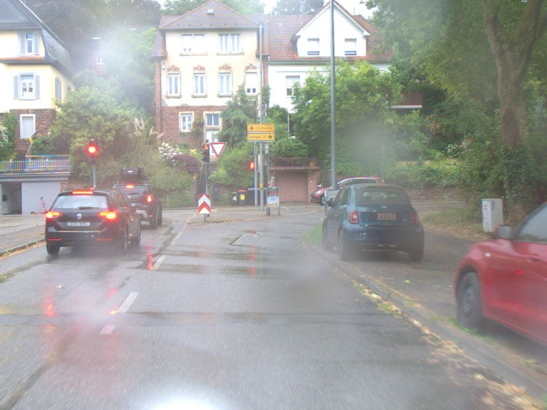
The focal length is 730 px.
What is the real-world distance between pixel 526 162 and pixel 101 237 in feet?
39.5

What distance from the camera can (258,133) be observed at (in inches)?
1477

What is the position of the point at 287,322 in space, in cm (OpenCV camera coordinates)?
(15, 127, 830)

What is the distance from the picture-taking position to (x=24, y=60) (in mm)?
57592

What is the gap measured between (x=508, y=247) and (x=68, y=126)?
47.1 metres

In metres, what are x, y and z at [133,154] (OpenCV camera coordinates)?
(-10.28, -3.55, 53.10)

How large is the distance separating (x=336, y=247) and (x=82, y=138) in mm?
36036

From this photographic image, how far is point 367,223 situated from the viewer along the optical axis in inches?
569

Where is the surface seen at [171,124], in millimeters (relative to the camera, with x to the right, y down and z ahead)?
(-8335, -6258, 58921)

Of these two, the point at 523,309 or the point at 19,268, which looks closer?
the point at 523,309

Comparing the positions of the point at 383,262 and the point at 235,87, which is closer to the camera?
the point at 383,262

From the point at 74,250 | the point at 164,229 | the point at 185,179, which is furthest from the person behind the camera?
the point at 185,179

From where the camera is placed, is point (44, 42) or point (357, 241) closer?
point (357, 241)

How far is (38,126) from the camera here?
58082 mm

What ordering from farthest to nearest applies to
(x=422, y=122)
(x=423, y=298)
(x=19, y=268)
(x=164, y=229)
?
(x=422, y=122)
(x=164, y=229)
(x=19, y=268)
(x=423, y=298)

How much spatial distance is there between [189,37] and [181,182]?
14.0 m

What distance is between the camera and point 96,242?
15.6 m

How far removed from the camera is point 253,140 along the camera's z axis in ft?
123

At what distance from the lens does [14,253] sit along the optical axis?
642 inches

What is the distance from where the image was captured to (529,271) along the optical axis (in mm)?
6595

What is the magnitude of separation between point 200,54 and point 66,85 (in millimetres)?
13296

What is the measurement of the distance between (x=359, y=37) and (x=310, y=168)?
1453 cm

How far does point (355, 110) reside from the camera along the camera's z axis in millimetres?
52492
